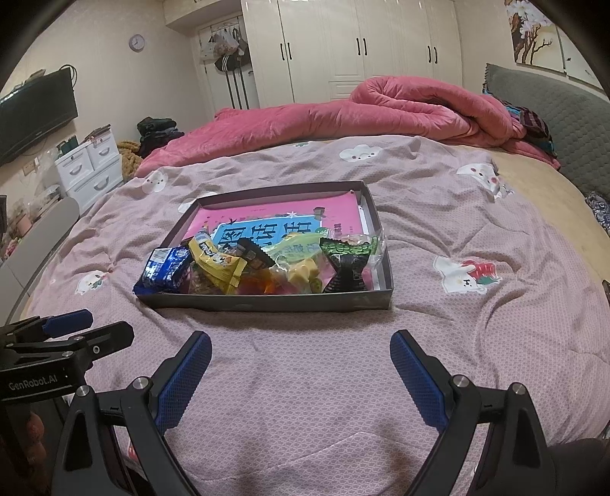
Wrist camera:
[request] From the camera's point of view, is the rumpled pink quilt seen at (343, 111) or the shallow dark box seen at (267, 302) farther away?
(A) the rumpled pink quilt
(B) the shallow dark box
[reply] A
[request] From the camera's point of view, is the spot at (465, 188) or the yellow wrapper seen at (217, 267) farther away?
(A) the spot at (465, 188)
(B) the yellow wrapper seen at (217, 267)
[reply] A
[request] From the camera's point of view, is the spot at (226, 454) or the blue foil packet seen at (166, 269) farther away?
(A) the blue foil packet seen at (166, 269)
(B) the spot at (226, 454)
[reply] A
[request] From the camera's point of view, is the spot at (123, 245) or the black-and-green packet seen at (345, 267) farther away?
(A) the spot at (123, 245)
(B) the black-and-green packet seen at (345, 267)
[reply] A
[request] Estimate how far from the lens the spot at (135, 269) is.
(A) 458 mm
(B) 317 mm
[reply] B
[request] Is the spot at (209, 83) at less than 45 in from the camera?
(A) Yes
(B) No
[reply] B
